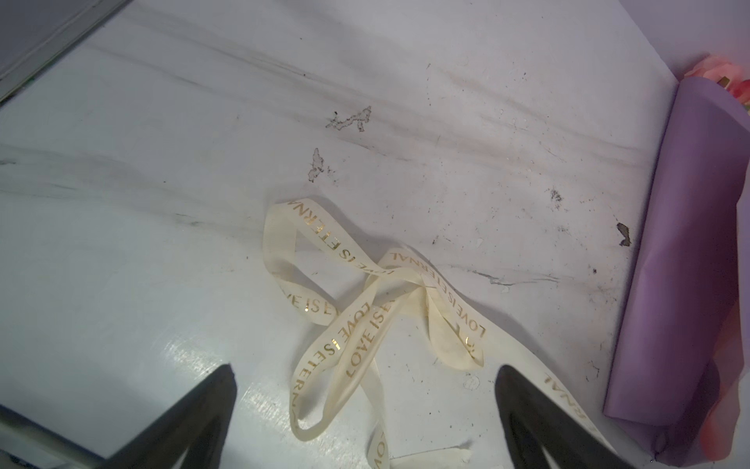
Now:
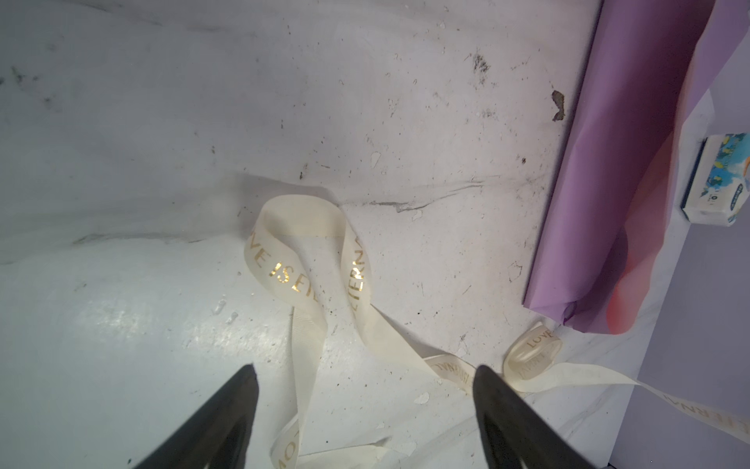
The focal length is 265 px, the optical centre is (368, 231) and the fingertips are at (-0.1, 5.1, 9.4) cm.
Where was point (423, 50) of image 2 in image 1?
[516, 183]
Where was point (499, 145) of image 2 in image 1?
[572, 254]
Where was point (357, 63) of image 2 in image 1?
[475, 184]
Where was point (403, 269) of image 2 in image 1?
[491, 330]
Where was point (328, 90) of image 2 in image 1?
[456, 196]
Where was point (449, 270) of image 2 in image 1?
[529, 346]
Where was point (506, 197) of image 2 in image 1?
[579, 297]
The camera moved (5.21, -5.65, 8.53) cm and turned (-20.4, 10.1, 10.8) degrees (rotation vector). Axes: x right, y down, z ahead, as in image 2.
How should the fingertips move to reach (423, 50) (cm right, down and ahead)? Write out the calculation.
Match in image 1: (516, 183)
Lens distortion: small
Without the rotation = (516, 183) rotated by (20.4, -10.1, -10.8) degrees = (456, 57)
Disparity in x = 456 - 423 = 33 px
Pixels from centre = 456 - 368 = 88 px
Depth = (focal length * move right - pixels from centre * move ahead) / disparity = (265 * 5.21 - 88 * 8.53) / 33 = (1380.65 - 750.64) / 33 = 630.01 / 33 = 19.1 cm
Right of the camera: about 4.0 cm
Down from the camera: about -12.2 cm
From the fingertips = (right, down, depth) - fingertips = (4.0, -12.2, 19.1) - (-0.1, 5.1, 9.4) = (4.1, -17.3, 9.7) cm
If I closed now, would that point be between the fingertips? no
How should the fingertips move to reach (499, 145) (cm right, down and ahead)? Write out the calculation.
Match in image 1: (572, 254)
Lens distortion: small, but non-square pixels can throw off triangulation
Depth by eye: about 24.3 cm
Right of the camera: about 12.0 cm
Down from the camera: about -7.3 cm
From the fingertips = (right, down, depth) - fingertips = (12.0, -7.3, 24.3) - (-0.1, 5.1, 9.4) = (12.1, -12.4, 14.9) cm
If I closed now, would that point be between the fingertips? no
